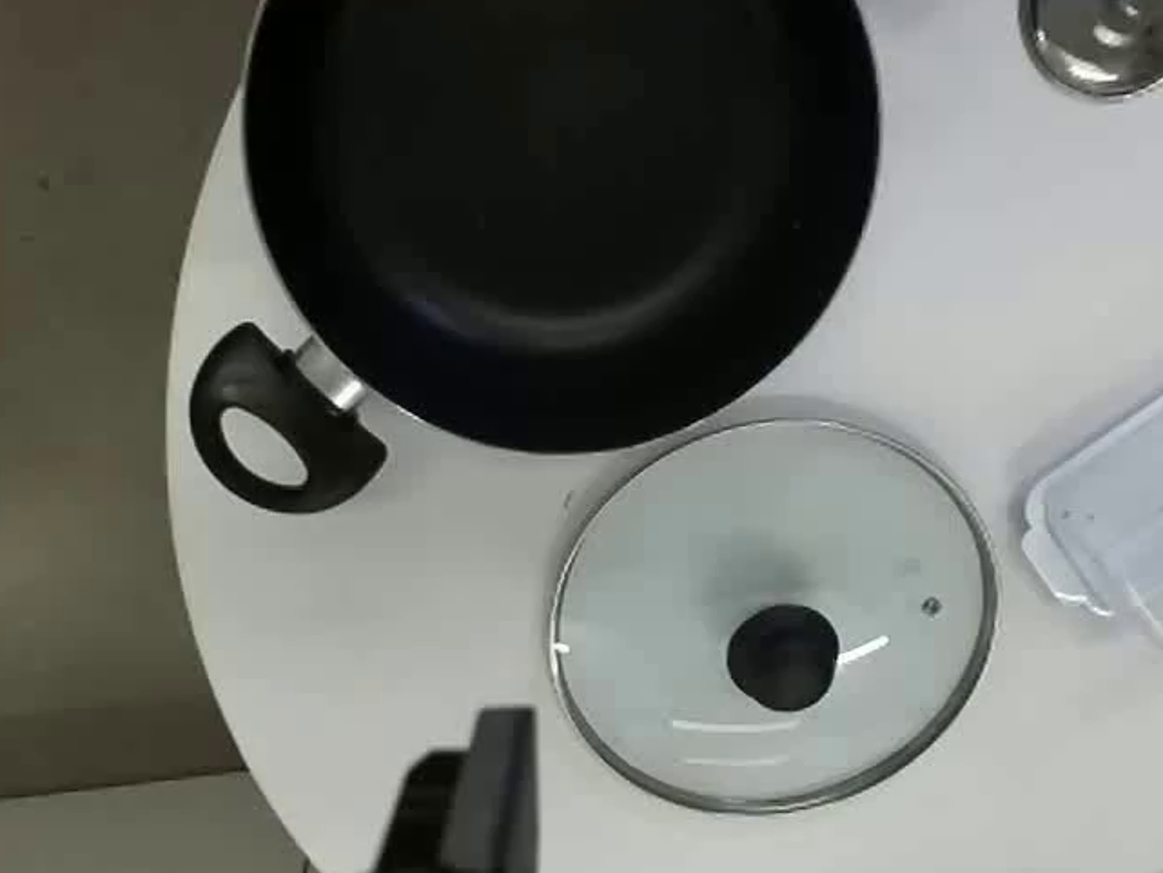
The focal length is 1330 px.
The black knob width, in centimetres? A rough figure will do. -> 6
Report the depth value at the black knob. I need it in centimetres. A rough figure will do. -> 69
